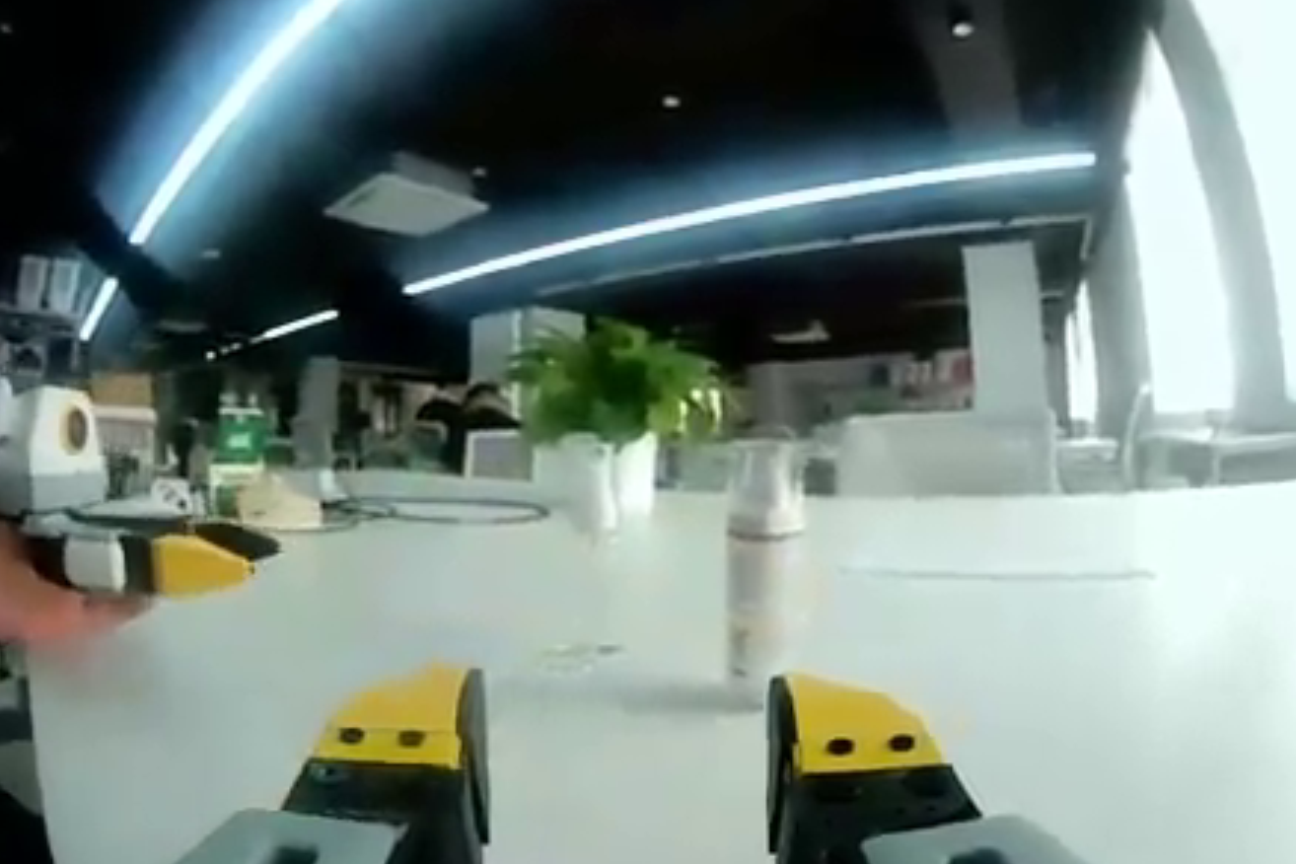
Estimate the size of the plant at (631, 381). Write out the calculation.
Physical size ~ 33.2 cm
Edge pixels: (513, 381), (717, 381)
Size in pixels = 717 - 513 = 204 px
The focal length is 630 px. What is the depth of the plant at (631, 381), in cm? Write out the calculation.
Distance = focal length * physical size / size in pixels = 630 * 33.2 / 204 = 102.5 cm
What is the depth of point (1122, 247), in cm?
330.2
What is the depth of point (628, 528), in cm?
84.2
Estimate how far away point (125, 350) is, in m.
4.449
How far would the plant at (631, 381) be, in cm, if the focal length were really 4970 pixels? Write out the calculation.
Distance = focal length * physical size / size in pixels = 4970 * 33.2 / 204 = 808.8 cm
